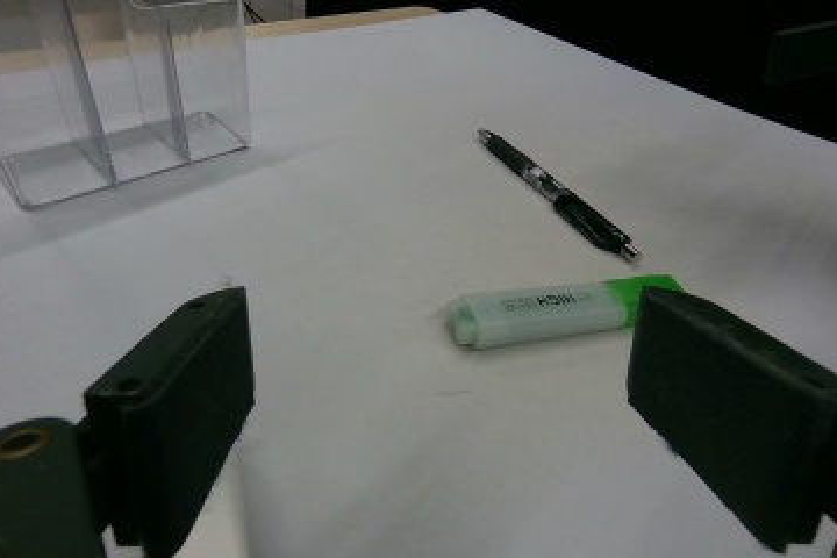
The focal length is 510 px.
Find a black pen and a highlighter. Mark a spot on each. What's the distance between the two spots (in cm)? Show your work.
Black pen: pixel (582, 215), depth ≈ 29.4 cm
Highlighter: pixel (496, 319), depth ≈ 21.2 cm
Difference across the image ≈ 8.6 cm
Depth difference = 29.4 − 21.2 = 8.2 cm
Total distance = √(difference across the image² + depth difference²) = √(8.6² + 8.2²) = 11.9 cm
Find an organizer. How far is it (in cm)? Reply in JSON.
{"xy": [103, 82], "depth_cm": 23.6}
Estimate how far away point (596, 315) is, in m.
0.225
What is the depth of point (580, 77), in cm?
50.5
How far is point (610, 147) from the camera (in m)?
0.390
